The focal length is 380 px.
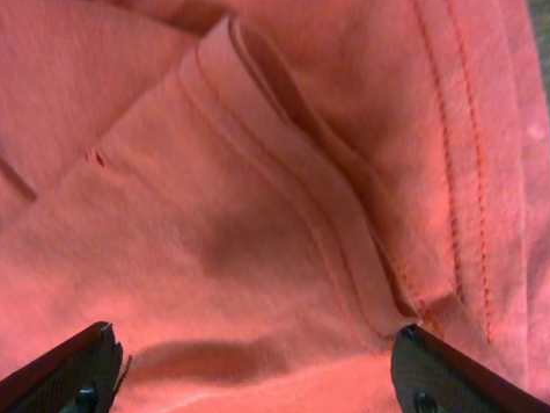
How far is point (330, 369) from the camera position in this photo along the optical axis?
0.368 ft

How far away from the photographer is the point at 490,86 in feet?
0.296

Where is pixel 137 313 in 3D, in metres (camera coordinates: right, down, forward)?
(-0.046, 0.036, 0.123)

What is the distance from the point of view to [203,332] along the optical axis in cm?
11.8

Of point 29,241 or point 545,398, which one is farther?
point 29,241

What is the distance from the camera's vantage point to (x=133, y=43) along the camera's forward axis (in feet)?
0.338

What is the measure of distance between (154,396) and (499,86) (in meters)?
0.136

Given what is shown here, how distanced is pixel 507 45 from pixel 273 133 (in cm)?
5.8

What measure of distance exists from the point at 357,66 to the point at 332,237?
45mm

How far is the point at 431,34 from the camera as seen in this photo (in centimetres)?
9.0

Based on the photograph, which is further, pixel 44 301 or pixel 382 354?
pixel 44 301

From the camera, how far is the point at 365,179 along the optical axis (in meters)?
0.100

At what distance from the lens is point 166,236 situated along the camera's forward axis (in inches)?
4.52

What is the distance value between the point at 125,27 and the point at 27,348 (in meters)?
0.125

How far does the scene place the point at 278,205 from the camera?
107 mm

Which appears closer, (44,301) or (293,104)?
(293,104)

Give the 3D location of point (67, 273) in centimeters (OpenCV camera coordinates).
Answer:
(-7.2, 2.3, 12.7)

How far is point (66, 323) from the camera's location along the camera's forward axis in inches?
5.21

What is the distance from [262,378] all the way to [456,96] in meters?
0.096

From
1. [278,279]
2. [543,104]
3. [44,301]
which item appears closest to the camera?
[543,104]

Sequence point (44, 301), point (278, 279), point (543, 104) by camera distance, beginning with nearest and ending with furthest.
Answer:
1. point (543, 104)
2. point (278, 279)
3. point (44, 301)

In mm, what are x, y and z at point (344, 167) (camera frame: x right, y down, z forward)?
(18, -10, 100)

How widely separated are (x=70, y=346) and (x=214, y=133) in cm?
6.3
